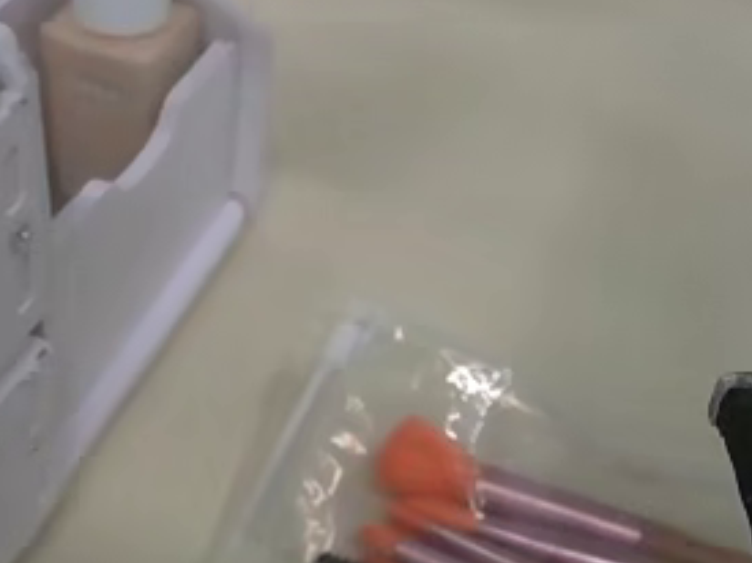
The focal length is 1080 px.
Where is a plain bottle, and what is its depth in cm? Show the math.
Position in the image: (124, 42)
Opposite edges: (61, 13), (198, 13)
Size in pixels = 198 - 61 = 137 px
True size ≈ 3.4 cm
Distance = focal length × true size / size in pixels = 1080 × 3.4 / 137 = 26.8 cm
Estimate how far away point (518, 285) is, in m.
0.316
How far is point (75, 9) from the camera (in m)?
0.253
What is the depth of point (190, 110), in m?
0.260
